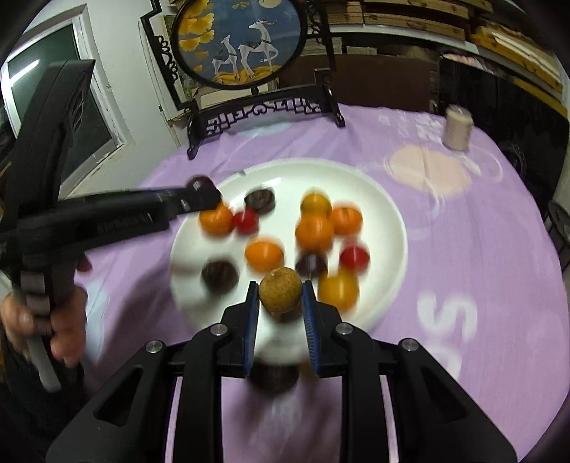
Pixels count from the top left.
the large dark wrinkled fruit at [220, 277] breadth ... 3.4 centimetres
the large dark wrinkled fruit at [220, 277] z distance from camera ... 20.4 centimetres
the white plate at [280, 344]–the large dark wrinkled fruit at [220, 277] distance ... 8.6 centimetres
